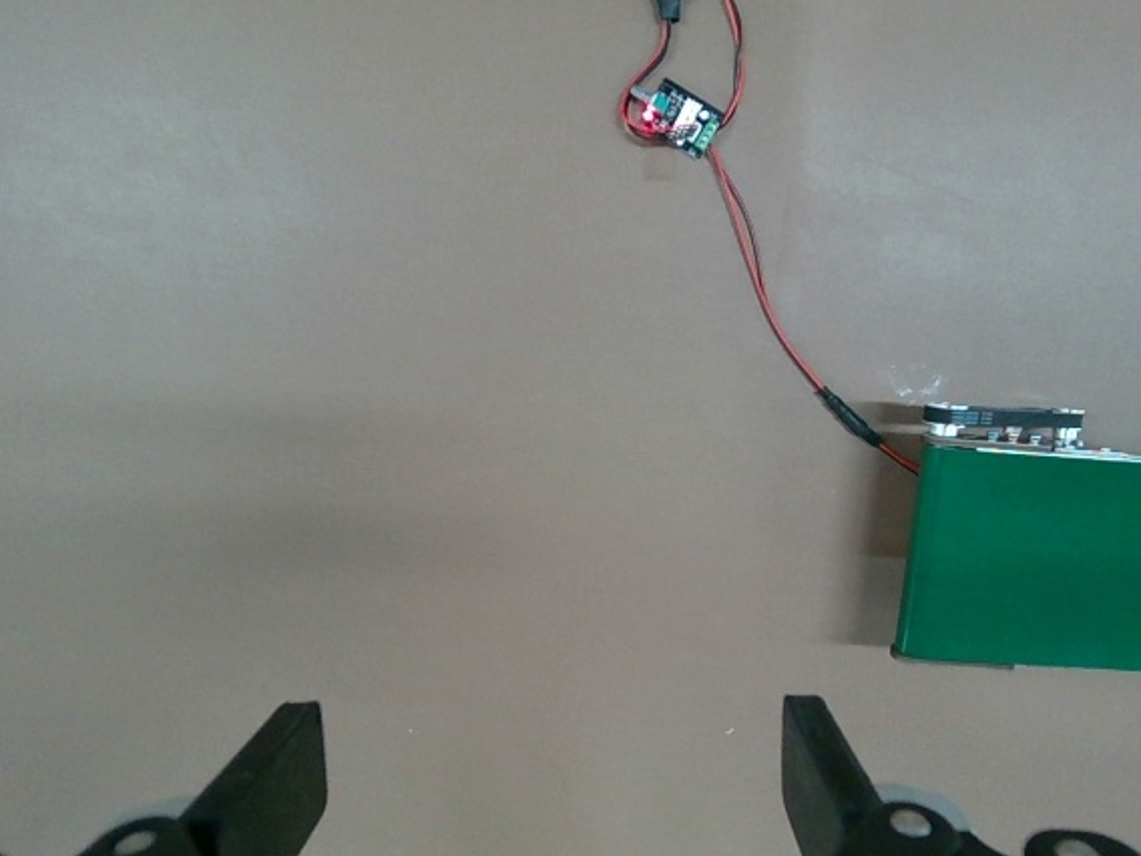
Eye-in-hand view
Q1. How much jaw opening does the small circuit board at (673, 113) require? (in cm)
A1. ~3.4 cm

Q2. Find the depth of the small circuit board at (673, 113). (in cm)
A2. ~53.1 cm

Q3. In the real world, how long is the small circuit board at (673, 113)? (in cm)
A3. ~6.2 cm

